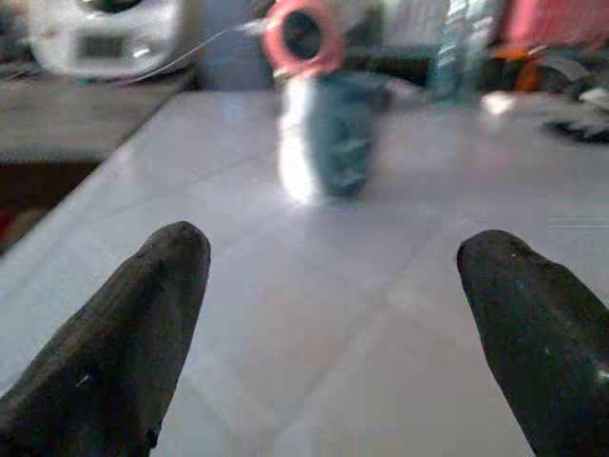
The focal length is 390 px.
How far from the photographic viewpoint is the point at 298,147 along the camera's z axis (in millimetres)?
293

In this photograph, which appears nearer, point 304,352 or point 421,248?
point 304,352

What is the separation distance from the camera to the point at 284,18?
63.1 cm

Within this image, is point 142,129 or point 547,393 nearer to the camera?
point 547,393

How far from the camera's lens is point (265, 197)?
1.069 ft

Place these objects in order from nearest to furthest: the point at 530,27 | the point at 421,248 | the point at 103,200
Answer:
the point at 421,248 < the point at 103,200 < the point at 530,27

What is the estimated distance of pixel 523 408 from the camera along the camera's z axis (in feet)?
0.241

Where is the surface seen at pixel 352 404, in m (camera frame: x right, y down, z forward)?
(0.019, 0.072, 0.152)

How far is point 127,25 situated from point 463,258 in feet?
2.942

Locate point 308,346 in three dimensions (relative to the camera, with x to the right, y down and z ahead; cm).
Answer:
(0.2, 5.8, 18.0)

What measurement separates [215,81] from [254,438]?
83.5 centimetres

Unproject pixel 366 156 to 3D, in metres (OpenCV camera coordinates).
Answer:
(0.044, -0.046, 0.271)

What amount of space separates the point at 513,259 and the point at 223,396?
12.5cm

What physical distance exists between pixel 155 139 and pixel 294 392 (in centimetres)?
41.3

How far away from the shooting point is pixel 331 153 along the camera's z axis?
278 millimetres

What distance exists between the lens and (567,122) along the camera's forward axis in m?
0.534

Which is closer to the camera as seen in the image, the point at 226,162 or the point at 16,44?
the point at 226,162

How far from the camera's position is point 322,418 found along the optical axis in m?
0.147

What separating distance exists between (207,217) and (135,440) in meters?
0.238

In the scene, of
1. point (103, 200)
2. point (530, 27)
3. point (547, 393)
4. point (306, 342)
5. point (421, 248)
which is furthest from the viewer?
point (530, 27)

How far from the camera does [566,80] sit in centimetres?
67.0

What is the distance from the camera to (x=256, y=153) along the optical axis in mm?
427
